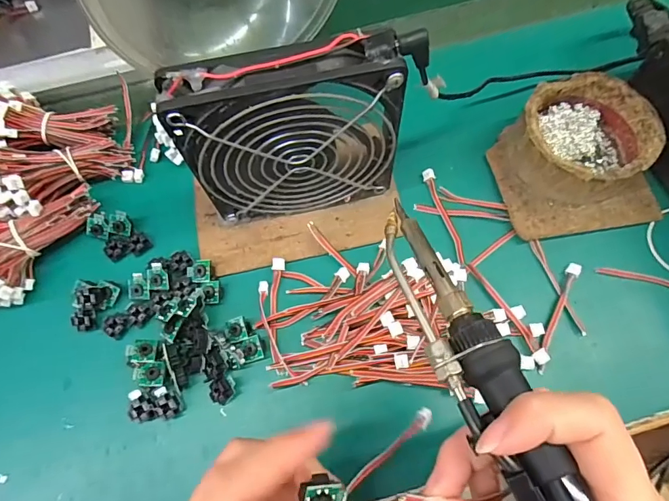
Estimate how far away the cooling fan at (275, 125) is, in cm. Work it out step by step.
Opposite edges: (158, 120), (427, 75)
Real size ≈ 16.2 cm
Size in pixels = sqrt((427 - 158)^2 + (120 - 75)^2) = 273 px
Focal length ≈ 430 px
Depth = focal length * real size / size in pixels = 430 * 16.2 / 273 = 25.5 cm
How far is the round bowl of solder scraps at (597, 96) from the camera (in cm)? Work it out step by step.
Opposite edges: (525, 129), (664, 129)
Real size ≈ 9.5 cm
Size in pixels = 664 - 525 = 139 px
Depth = focal length * real size / size in pixels = 430 * 9.5 / 139 = 29.4 cm
